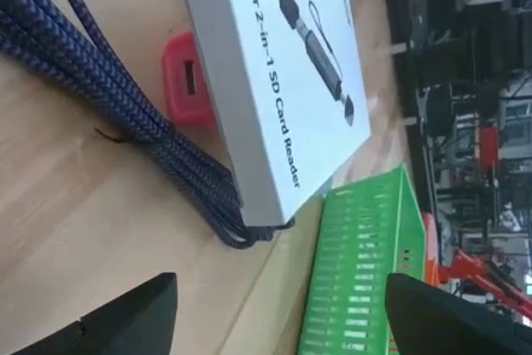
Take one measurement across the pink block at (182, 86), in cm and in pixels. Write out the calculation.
True size: about 3.2 cm
Edge pixels: (170, 39), (193, 125)
Size in pixels = sqrt((193 - 170)^2 + (125 - 39)^2) = 89 px
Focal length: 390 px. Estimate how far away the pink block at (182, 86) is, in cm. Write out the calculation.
Distance from the camera = focal length * true size / size in pixels = 390 * 3.2 / 89 = 14.0 cm
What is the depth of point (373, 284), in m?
0.230
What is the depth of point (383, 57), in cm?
47.4
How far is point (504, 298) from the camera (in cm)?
58.1
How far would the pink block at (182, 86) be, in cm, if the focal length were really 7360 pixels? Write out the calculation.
Distance from the camera = focal length * true size / size in pixels = 7360 * 3.2 / 89 = 264.6 cm
